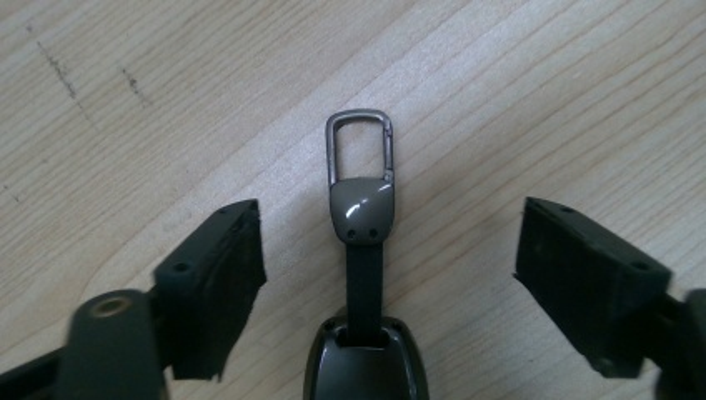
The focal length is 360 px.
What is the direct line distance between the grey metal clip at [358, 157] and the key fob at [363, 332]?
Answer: 2.2 in
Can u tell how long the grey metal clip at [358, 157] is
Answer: It's about 1.7 in long.
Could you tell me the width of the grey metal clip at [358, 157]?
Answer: I'd estimate 0.8 in.
